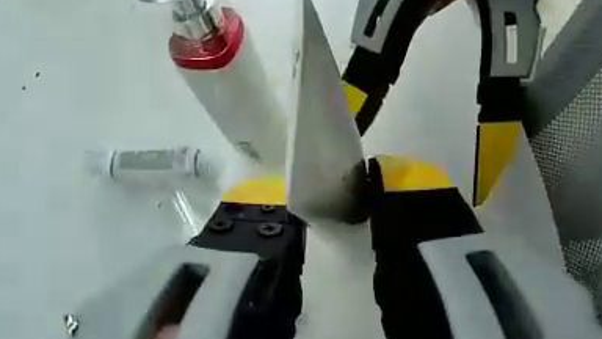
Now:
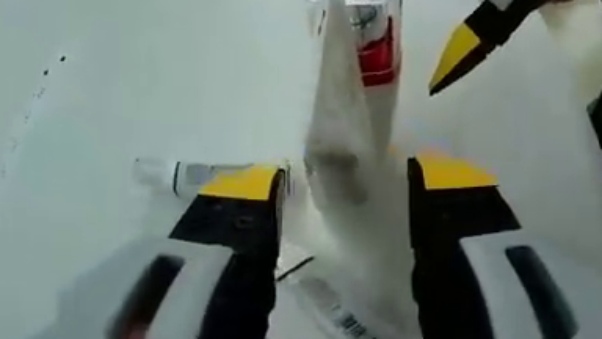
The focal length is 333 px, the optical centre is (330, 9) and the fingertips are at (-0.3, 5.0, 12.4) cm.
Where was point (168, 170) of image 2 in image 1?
[107, 157]
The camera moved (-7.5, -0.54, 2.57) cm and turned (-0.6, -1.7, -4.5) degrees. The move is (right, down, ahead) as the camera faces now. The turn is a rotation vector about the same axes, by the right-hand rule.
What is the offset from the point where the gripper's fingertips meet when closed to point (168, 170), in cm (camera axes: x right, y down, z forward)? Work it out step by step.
In image 1: (107, 157)
Lens distortion: too large to triangulate
Estimated depth ≈ 19.9 cm
Right of the camera ≈ -11.7 cm
Down from the camera ≈ 11.6 cm
Offset = (right, down, depth) - fingertips = (-11.7, 11.6, 19.9) - (-0.3, 5.0, 12.4) = (-11.4, 6.6, 7.5) cm
Would the fingertips close on that exact spot? no
